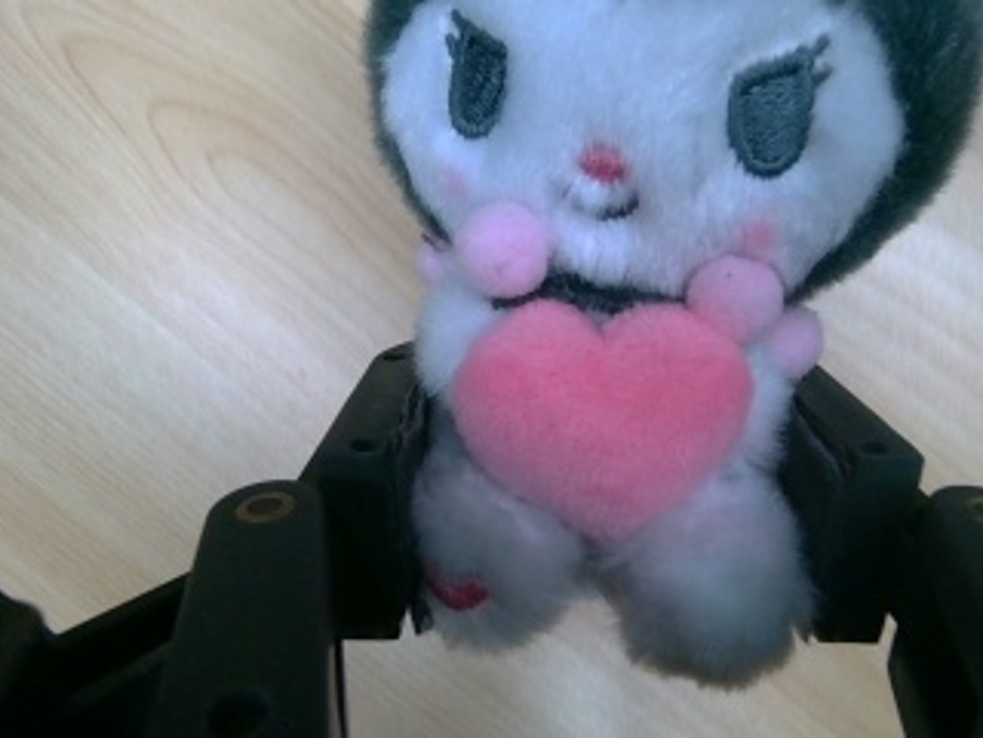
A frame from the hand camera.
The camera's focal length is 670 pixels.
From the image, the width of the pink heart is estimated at 1.0 inches.
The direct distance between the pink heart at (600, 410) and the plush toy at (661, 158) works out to 0.9 inches.
